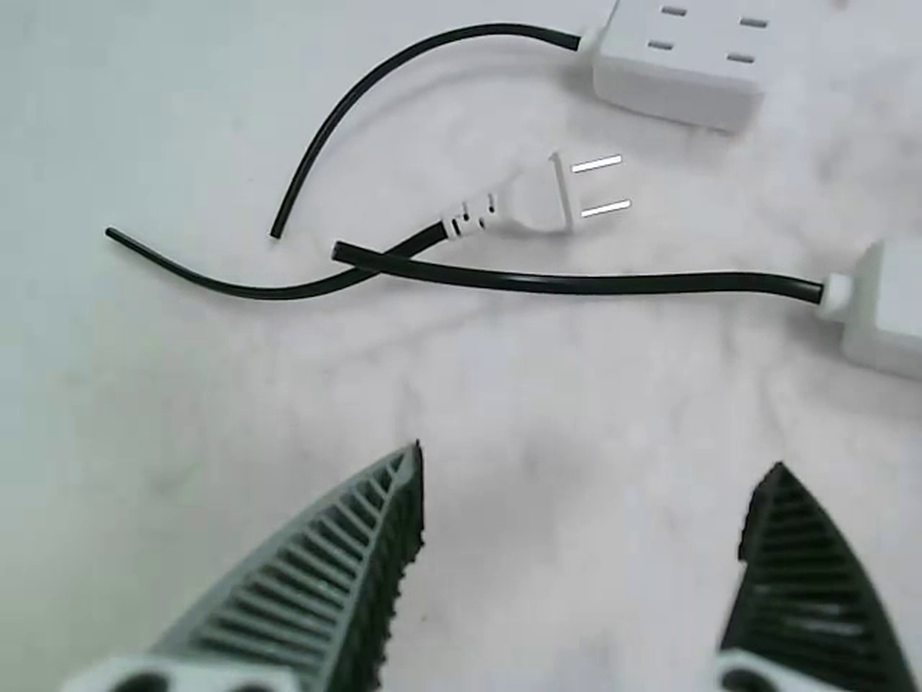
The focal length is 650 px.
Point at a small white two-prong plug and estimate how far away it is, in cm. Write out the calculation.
Pixel: (539, 201)
Opposite edges: (534, 166), (537, 232)
Size in the image = √((537 − 534)² + (232 − 166)²) = 66 px
Physical size ≈ 1.7 cm
Distance = focal length × physical size / size in the image = 650 × 1.7 / 66 = 16.7 cm
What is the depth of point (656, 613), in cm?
14.8
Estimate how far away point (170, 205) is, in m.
0.199
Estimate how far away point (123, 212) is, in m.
0.201
